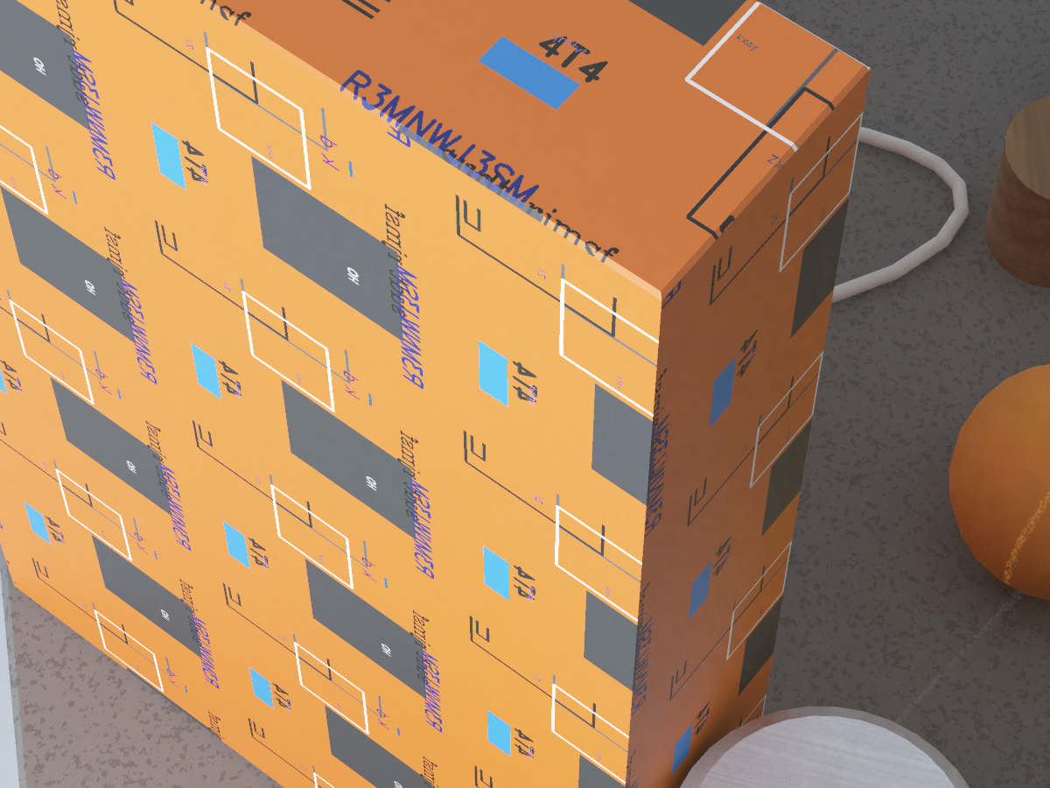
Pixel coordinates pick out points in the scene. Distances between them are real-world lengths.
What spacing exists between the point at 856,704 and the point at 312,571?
0.627 feet

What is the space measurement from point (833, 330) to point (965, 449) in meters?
0.076

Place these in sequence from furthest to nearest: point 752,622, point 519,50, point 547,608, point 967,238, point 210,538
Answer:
point 967,238 > point 210,538 > point 752,622 > point 547,608 > point 519,50

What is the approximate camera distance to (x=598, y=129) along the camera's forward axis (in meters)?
0.440

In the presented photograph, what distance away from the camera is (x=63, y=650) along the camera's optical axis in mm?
749

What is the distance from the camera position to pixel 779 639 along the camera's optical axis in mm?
750

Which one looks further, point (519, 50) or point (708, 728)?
point (708, 728)

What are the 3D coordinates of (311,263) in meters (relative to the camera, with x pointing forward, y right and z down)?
(0.496, -0.036, -0.022)

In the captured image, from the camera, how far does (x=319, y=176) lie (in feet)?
1.541

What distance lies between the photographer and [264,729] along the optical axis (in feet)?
2.311

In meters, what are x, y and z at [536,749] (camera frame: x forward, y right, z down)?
(0.593, 0.002, 0.071)

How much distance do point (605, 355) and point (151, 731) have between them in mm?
319

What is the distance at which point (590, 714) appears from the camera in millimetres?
560

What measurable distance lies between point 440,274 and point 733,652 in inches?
5.95

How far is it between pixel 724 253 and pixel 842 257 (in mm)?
376

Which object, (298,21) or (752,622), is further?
(752,622)

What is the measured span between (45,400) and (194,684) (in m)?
0.107

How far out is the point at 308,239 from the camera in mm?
490

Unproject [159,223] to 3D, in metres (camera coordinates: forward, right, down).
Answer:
(0.526, -0.065, -0.030)

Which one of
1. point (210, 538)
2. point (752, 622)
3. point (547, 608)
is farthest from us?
point (210, 538)

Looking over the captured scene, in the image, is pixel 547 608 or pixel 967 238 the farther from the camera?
pixel 967 238

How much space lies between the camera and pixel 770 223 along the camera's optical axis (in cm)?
44.9

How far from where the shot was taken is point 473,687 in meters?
0.591
